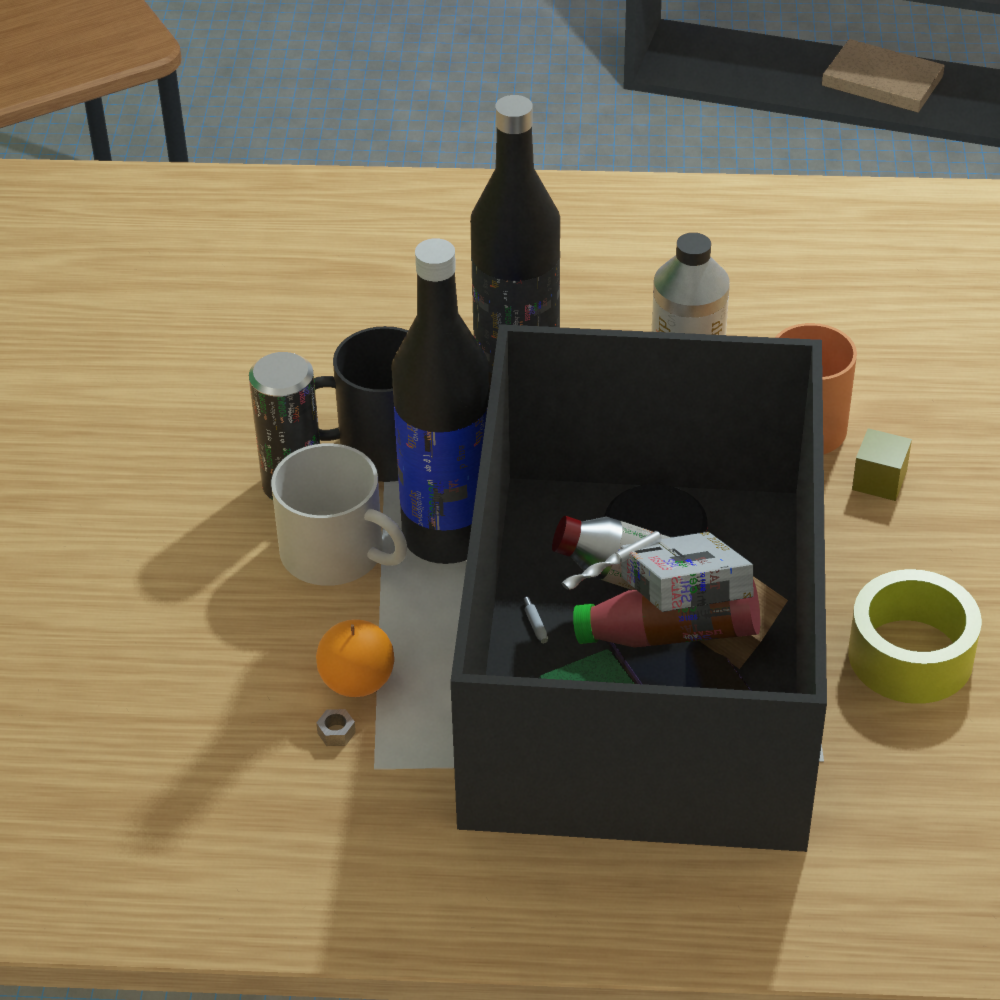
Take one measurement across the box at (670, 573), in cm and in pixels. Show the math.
Actual size ~ 9.5 cm
Edge pixels: (627, 581), (748, 561)
Apparent size = sqrt((748 - 627)**2 + (581 - 561)**2) = 123 px
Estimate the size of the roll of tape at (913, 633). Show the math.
Actual size ~ 10.9 cm
Edge pixels: (900, 701), (926, 571)
Apparent size = sqrt((926 - 900)**2 + (701 - 571)**2) = 133 px
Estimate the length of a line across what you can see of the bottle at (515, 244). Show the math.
Actual size ~ 7.4 cm
Edge pixels: (471, 244), (559, 244)
Apparent size = 559 - 471 = 88 px
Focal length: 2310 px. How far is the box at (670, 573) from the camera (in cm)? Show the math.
Distance = focal length * actual size / apparent size = 2310 * 9.5 / 123 = 178.4 cm
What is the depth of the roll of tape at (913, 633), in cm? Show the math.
Distance = focal length * actual size / apparent size = 2310 * 10.9 / 133 = 189.3 cm
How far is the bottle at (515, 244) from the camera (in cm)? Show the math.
Distance = focal length * actual size / apparent size = 2310 * 7.4 / 88 = 194.2 cm
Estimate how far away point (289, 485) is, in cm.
191.0
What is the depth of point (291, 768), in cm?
176.5
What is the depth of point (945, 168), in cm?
374.1
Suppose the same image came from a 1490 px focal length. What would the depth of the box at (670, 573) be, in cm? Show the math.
Distance = focal length * actual size / apparent size = 1490 * 9.5 / 123 = 115.1 cm
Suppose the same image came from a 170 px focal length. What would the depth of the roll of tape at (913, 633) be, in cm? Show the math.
Distance = focal length * actual size / apparent size = 170 * 10.9 / 133 = 13.9 cm
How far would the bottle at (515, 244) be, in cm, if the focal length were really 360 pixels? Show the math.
Distance = focal length * actual size / apparent size = 360 * 7.4 / 88 = 30.3 cm
